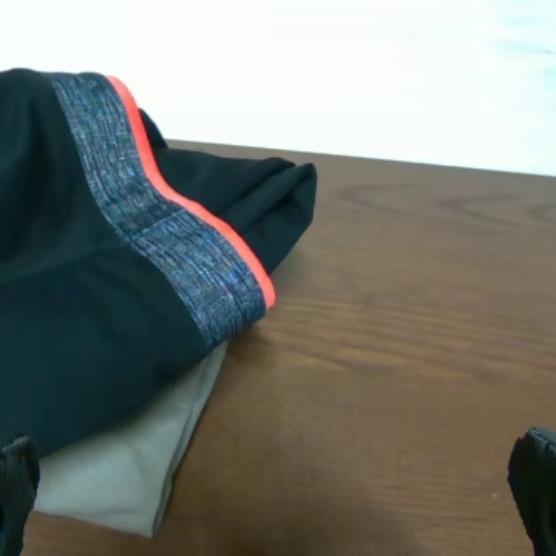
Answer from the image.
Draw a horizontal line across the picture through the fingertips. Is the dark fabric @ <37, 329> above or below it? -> above
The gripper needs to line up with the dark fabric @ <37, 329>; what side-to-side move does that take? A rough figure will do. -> left by 9cm
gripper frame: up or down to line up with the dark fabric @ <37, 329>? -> down
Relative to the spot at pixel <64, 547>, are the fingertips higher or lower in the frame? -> higher
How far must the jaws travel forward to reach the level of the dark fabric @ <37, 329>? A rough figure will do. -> 9cm
